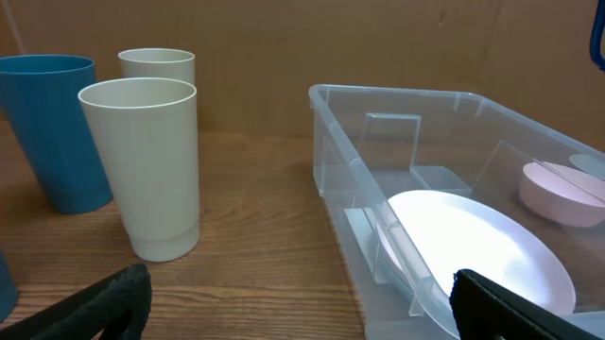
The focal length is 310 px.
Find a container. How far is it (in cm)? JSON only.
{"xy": [406, 140], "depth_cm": 49.3}
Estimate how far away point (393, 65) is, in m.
0.562
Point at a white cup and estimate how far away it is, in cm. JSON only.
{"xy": [139, 109], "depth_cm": 22.3}
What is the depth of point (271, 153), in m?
0.541
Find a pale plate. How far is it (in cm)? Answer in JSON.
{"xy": [465, 236], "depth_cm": 35.0}
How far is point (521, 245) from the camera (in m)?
0.335
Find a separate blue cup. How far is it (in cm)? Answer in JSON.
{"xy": [43, 79], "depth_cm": 27.8}
